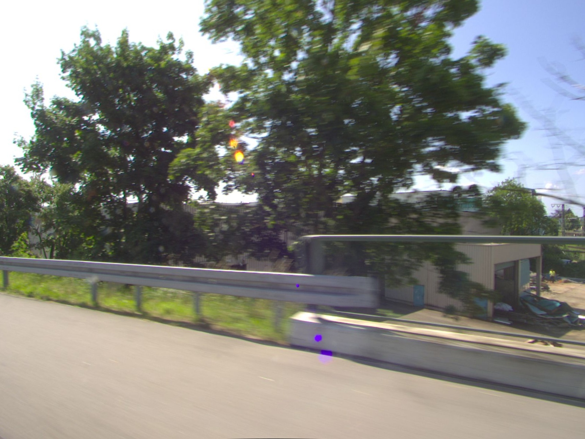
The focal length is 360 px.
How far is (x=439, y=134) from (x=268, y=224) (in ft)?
14.5

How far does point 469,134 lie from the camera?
6478 mm

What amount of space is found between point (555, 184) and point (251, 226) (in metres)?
6.44

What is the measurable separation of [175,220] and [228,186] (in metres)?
2.92

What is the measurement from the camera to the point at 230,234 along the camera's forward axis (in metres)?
10.2

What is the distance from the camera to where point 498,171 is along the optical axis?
9196 millimetres

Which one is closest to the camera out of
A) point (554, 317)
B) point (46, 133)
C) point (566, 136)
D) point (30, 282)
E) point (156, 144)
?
point (566, 136)

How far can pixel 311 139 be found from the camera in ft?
22.9

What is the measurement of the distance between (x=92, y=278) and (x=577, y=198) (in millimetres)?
8849

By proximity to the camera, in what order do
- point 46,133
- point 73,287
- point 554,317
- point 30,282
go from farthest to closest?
point 554,317 > point 46,133 > point 30,282 > point 73,287

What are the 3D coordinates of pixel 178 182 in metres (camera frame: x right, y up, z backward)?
(-4.41, 1.39, -13.60)

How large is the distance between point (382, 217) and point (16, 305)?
773cm

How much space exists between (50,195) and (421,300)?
3107 cm

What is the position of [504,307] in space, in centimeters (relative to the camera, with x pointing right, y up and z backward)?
(1886, -761, -3318)

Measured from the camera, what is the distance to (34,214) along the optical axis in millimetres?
21212

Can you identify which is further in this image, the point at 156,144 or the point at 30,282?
the point at 156,144

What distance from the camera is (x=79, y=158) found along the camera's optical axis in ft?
38.4

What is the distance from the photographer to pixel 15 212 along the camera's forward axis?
1793 centimetres

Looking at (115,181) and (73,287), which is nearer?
(73,287)

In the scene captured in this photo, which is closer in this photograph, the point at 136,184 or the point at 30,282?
the point at 30,282

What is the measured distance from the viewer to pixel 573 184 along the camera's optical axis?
666 cm

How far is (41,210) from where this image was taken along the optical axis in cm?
1960

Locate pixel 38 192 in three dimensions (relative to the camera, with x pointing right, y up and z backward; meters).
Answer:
(-14.71, 1.51, -19.95)
